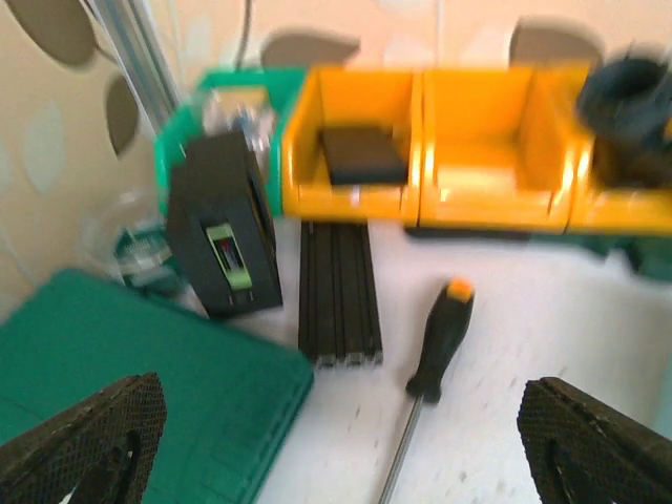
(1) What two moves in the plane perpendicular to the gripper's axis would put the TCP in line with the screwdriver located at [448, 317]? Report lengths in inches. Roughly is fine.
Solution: Right: 3 in; down: 4 in.
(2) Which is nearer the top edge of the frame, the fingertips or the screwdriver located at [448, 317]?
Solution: The screwdriver located at [448, 317].
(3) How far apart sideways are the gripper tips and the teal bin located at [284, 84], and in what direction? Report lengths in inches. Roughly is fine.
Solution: Left: 3 in.
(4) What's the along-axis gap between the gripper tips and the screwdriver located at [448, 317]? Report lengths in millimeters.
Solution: Approx. 169 mm.
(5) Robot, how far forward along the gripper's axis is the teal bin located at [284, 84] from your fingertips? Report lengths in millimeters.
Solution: Approx. 408 mm.
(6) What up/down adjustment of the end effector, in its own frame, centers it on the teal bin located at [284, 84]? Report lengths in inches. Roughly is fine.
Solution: Up: 2 in.
